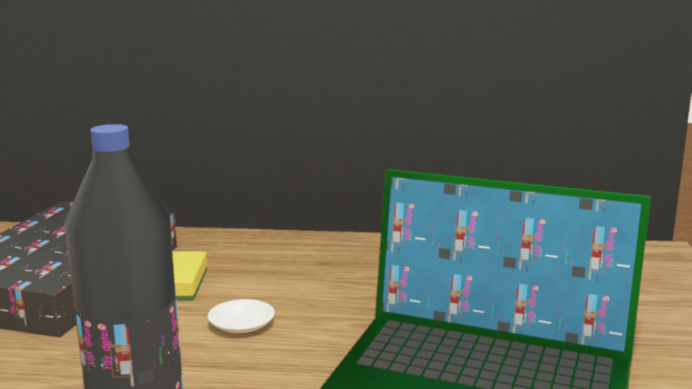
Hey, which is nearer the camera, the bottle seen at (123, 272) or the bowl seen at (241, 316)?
the bottle
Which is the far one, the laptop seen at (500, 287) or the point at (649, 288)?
the point at (649, 288)
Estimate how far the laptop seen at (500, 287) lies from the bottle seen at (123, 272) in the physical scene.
45.7 cm
